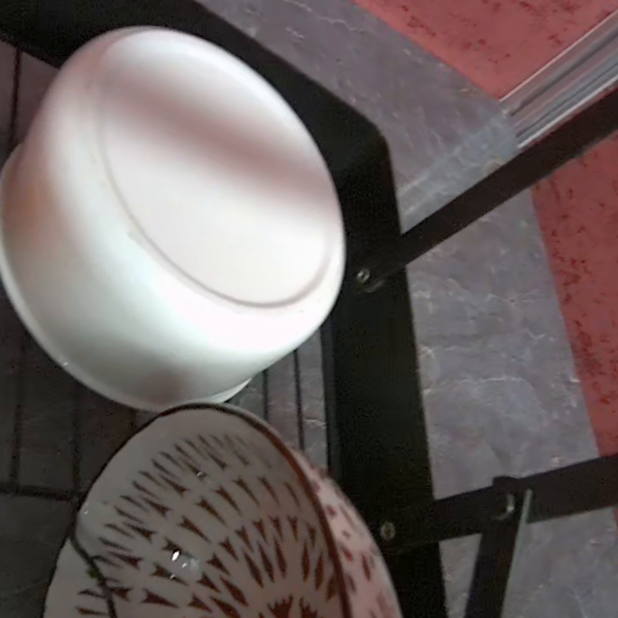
After a vertical flip of this frame, where would the white bowl seen at (178, 214) appear: left or right? left
To put the white bowl seen at (178, 214) at the image centre by turning the camera, should the camera turn right or left? left
